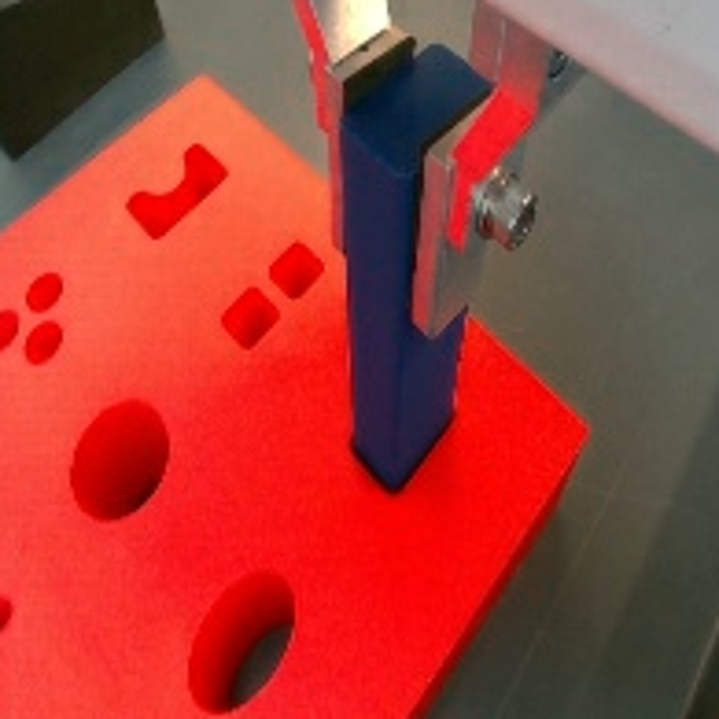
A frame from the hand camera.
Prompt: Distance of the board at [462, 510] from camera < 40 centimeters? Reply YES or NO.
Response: YES

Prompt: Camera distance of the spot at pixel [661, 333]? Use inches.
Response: 10.9 inches

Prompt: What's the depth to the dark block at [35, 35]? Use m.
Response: 0.333 meters

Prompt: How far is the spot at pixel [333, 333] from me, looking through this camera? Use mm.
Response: 228 millimeters

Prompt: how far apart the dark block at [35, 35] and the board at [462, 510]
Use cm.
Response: 31.5 centimeters

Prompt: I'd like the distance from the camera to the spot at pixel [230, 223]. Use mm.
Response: 254 millimeters

